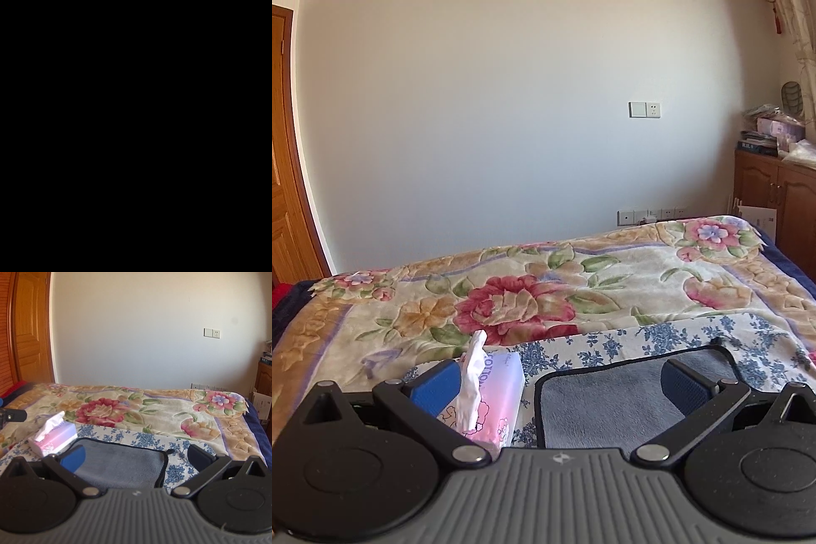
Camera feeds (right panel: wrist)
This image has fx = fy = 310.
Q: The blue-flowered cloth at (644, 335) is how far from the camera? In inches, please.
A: 19.0 in
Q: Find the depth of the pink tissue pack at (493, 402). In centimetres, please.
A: 33.2 cm
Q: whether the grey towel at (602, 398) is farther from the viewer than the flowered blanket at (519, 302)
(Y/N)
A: N
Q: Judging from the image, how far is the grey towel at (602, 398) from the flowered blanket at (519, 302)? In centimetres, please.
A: 33.8 cm
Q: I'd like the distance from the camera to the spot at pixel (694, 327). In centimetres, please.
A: 48.4 cm
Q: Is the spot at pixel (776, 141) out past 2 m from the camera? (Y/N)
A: N
